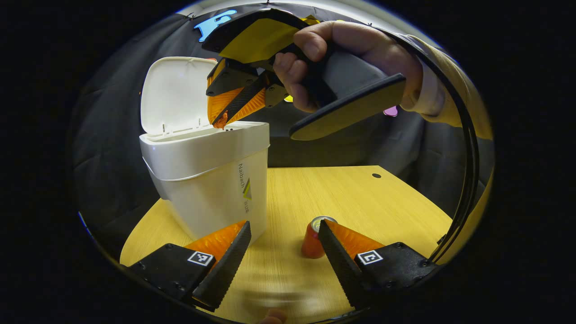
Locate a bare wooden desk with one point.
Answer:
(342, 193)

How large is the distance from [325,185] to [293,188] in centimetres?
13.5

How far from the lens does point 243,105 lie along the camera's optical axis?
0.155m

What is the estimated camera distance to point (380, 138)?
69.9 centimetres

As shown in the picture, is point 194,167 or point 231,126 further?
point 231,126

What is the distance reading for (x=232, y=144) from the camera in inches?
6.47

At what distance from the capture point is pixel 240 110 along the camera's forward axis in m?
0.160

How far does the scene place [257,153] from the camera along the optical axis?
21.8 cm

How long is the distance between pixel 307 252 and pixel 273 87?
1.093ft

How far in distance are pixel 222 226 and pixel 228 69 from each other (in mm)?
226

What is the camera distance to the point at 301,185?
565 mm

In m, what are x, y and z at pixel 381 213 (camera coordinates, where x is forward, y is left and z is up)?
(0.388, -0.323, -0.185)

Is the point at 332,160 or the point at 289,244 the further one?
the point at 332,160

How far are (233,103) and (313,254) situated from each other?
0.332 m

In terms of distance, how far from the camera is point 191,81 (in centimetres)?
20.3

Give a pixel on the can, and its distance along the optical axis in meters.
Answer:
(311, 240), 0.229 meters

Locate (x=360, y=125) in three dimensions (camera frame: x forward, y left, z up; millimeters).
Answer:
(638, -377, 229)

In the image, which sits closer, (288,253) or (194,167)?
(194,167)

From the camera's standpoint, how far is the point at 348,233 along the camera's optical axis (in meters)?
0.107
